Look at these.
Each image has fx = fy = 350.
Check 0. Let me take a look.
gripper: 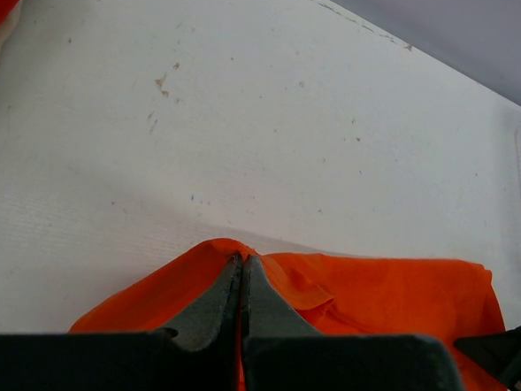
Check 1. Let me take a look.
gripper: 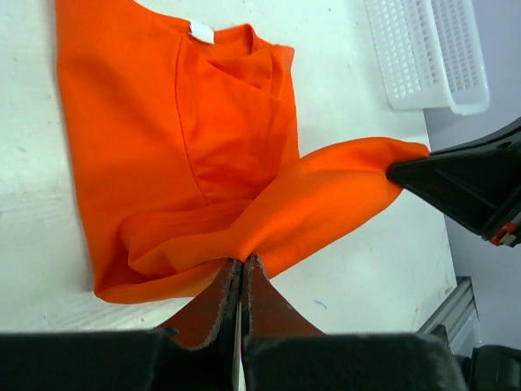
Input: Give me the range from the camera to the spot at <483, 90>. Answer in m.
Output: That's 0.658 m.
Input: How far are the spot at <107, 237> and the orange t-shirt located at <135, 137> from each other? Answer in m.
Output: Estimated: 0.078 m.
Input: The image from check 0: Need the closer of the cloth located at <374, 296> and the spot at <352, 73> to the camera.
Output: The cloth located at <374, 296>, by the look of it.
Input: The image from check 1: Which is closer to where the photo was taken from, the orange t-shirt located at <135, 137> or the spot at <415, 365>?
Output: The spot at <415, 365> is closest.
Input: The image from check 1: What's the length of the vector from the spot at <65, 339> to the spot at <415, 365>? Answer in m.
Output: I get 0.034 m.
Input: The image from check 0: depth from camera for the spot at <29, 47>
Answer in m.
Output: Around 0.330 m.
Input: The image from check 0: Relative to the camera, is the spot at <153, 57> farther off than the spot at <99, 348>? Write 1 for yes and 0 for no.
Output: 1
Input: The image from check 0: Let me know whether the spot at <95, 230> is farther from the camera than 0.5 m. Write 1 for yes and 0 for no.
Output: 0
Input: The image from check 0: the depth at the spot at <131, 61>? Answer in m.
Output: Around 0.367 m.
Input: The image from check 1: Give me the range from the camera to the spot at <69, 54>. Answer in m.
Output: Close to 0.235 m.
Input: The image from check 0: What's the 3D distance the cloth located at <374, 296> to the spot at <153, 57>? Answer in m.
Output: That's roughly 0.378 m.
